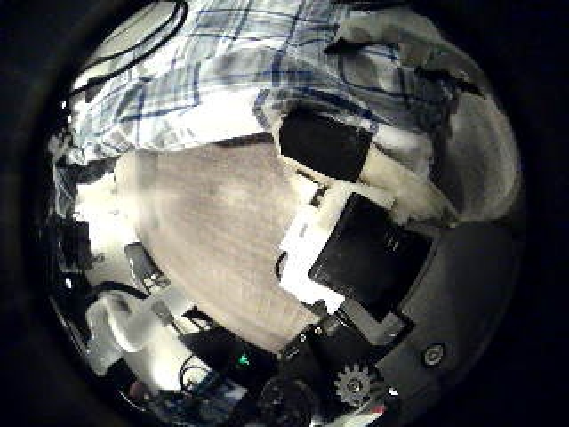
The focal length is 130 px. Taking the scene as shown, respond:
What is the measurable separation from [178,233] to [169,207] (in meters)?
0.035

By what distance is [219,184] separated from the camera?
0.093m

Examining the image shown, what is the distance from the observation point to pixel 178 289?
0.689 ft

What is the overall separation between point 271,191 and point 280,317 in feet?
0.366

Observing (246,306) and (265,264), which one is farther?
(246,306)

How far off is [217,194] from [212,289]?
12.0 centimetres

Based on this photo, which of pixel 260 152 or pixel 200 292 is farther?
pixel 200 292

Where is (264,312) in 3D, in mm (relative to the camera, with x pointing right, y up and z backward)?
(-15, -98, -108)

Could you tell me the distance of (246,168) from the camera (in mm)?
81

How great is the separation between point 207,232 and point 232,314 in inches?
4.46

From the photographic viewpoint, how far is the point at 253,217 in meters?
0.087

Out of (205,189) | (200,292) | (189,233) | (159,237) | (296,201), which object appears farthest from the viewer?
(159,237)

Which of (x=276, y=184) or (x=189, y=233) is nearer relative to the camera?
(x=276, y=184)

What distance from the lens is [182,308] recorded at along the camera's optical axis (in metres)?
0.268

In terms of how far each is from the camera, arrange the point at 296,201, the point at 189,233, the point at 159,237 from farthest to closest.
the point at 159,237 → the point at 189,233 → the point at 296,201

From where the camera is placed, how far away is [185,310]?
280mm

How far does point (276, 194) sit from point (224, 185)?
0.041m

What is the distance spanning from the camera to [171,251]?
0.551 ft

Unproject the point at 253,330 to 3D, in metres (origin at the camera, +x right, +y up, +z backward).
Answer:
(-0.032, -0.149, -0.129)

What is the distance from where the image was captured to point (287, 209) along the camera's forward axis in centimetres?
7.6

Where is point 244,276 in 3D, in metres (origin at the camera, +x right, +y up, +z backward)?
(-0.030, -0.057, -0.105)

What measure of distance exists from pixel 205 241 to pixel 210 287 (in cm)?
6.9

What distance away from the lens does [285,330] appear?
0.105 m
